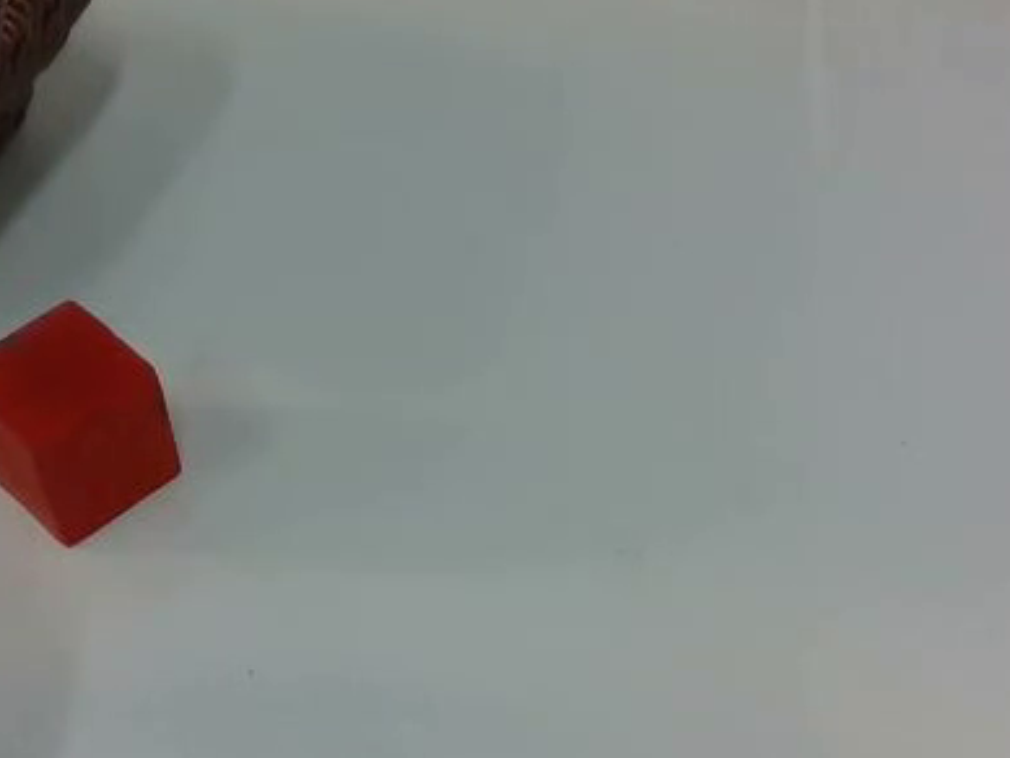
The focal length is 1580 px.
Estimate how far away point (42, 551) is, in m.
0.511
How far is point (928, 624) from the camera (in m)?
0.464
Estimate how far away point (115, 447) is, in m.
0.497
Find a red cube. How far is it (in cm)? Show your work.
Pixel: (68, 419)
Edges: (13, 334), (128, 507)
Size in the image = √((128 - 13)² + (507 - 334)²) = 208 px
Actual size ≈ 6.6 cm
Depth = focal length · actual size / size in the image = 1580 · 6.6 / 208 = 50.1 cm
